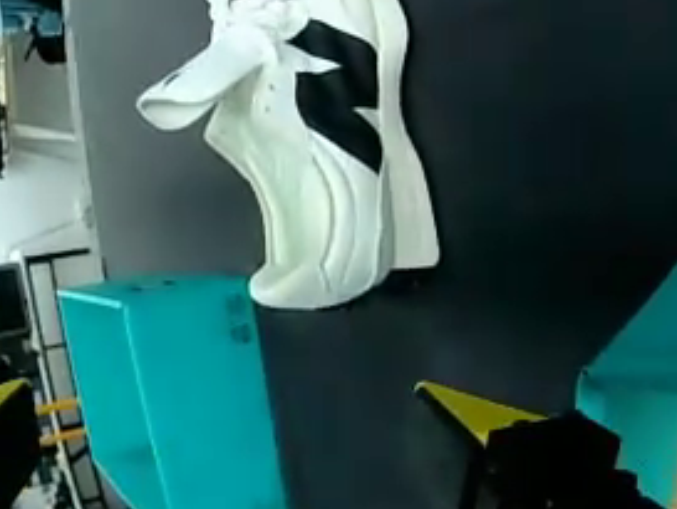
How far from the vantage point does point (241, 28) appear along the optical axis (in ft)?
1.030

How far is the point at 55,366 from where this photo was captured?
283.8cm

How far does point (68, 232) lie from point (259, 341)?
114.50 inches

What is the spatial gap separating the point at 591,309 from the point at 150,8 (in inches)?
25.41

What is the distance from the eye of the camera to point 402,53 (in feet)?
1.090

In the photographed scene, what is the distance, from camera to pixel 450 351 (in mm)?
358

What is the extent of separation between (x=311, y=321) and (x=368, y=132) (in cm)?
21.1

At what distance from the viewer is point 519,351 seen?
0.316m

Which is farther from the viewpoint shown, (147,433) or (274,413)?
(147,433)

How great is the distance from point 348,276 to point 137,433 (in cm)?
65.3

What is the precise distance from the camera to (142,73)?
0.679 metres

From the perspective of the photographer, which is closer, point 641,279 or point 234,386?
point 641,279

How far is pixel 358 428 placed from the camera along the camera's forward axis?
17.57 inches

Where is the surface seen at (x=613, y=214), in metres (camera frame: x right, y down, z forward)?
(0.150, -0.017, 0.255)

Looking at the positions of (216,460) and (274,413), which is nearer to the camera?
(216,460)

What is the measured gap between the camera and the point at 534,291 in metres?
0.302

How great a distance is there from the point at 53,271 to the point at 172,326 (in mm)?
2852

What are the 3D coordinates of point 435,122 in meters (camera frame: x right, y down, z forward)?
(0.066, -0.084, 0.335)

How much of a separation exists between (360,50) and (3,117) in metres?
2.649

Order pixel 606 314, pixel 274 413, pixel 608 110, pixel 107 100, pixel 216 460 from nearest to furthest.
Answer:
pixel 608 110 < pixel 606 314 < pixel 216 460 < pixel 274 413 < pixel 107 100

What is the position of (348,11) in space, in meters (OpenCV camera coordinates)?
(0.011, -0.156, 0.316)

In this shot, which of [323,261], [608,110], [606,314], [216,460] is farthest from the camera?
[216,460]

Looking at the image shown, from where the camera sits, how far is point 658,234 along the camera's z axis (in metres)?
0.238
